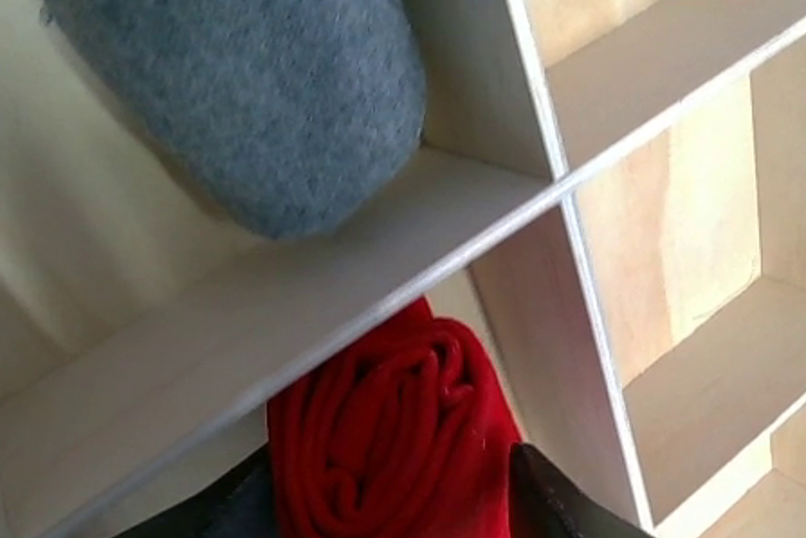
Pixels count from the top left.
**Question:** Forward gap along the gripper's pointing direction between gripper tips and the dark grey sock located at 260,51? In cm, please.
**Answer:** 1.1 centimetres

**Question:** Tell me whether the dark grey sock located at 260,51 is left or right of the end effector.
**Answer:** left

